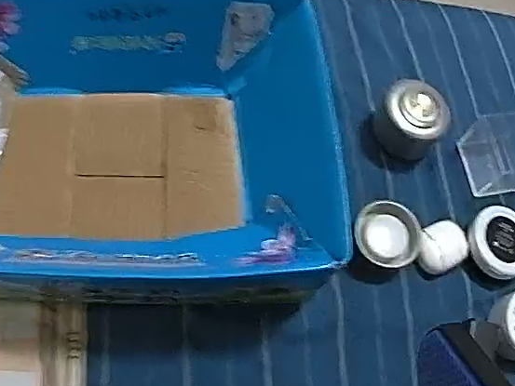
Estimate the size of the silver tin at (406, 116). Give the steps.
True size ~ 6.4 cm
Edges: (384, 95), (433, 142)
Apparent size = sqrt((433 - 384)**2 + (142 - 95)**2) = 68 px
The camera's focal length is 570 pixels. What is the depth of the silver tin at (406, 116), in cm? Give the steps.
Distance = focal length * true size / apparent size = 570 * 6.4 / 68 = 53.6 cm
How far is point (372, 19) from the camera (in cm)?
61.7
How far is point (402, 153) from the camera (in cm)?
52.8
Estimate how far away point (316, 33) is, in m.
0.448
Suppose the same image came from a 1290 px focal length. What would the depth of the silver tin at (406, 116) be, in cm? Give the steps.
Distance = focal length * true size / apparent size = 1290 * 6.4 / 68 = 121.4 cm
